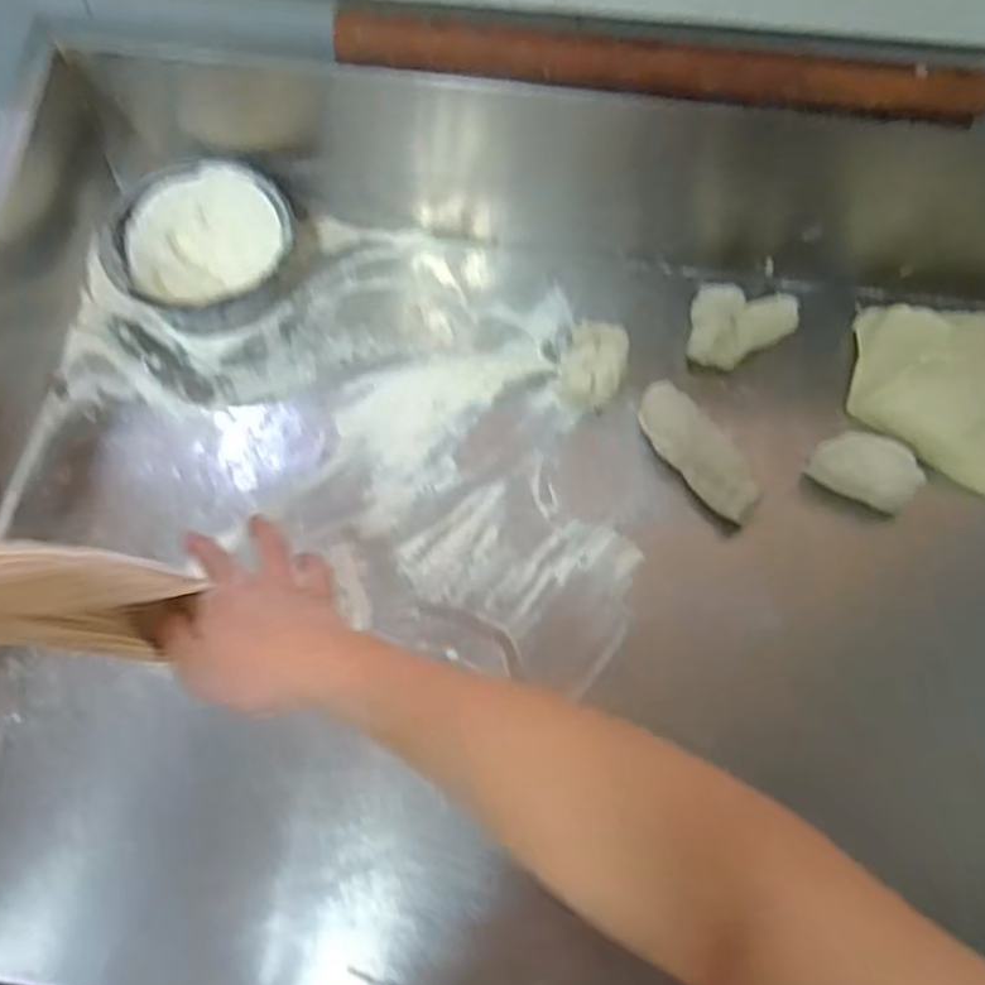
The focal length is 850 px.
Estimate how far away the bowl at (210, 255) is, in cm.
76.9
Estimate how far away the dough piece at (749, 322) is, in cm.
77.6
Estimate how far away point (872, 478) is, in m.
0.703
